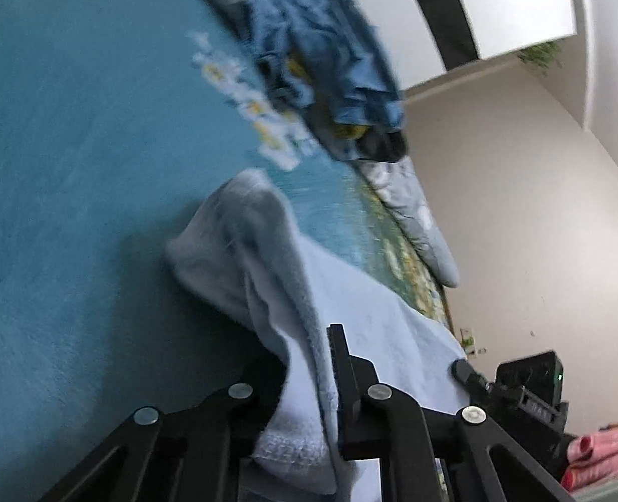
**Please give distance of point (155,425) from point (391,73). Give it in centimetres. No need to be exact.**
~49 cm

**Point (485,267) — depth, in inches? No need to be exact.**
~85 in

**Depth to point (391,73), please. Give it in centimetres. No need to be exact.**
~40 cm

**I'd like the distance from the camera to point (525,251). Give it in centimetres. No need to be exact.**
~202 cm

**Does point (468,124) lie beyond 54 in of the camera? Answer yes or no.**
yes

